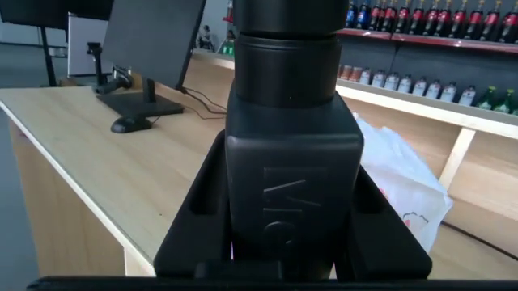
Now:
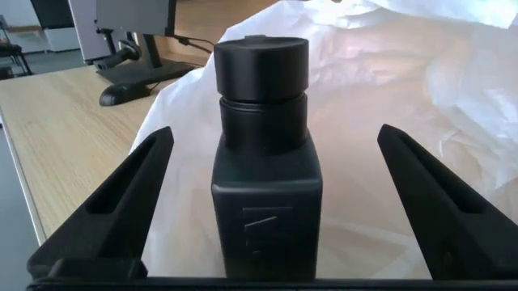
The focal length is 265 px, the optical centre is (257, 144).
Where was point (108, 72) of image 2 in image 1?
[107, 99]
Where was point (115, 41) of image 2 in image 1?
[103, 64]
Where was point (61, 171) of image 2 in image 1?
[105, 183]
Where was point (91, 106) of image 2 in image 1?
[103, 131]
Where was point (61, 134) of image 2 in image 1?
[91, 154]
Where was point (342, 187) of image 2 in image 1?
hidden
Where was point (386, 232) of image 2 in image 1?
hidden
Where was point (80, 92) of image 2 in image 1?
[88, 115]
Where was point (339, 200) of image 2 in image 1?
hidden
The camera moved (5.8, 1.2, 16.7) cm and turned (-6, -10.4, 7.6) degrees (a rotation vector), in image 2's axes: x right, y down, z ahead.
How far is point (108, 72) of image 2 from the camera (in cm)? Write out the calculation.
Same point in image 1: (107, 99)
Lens distortion: small
Without the rotation = (107, 99) rotated by (6, 10.4, -7.6) degrees = (157, 91)
Shift in x = 157 − 108 = 49 px
Pixels from centre = 157 − 257 = -100 px
Depth = (focal length × move right − pixels from centre × move ahead) / shift = (265 × 5.8 − (-100) × 16.7) / 49 = (1537 − (-1670)) / 49 = 3207 / 49 = 65.4 cm
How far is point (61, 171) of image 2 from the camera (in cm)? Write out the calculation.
Same point in image 1: (105, 183)
Lens distortion: small
Without the rotation = (105, 183) rotated by (6, 10.4, -7.6) degrees = (169, 168)
Shift in x = 169 − 61 = 108 px
Pixels from centre = 169 − 257 = -88 px
Depth = (focal length × move right − pixels from centre × move ahead) / shift = (265 × 5.8 − (-88) × 16.7) / 108 = (1537 − (-1469.6)) / 108 = 3006.6 / 108 = 27.8 cm
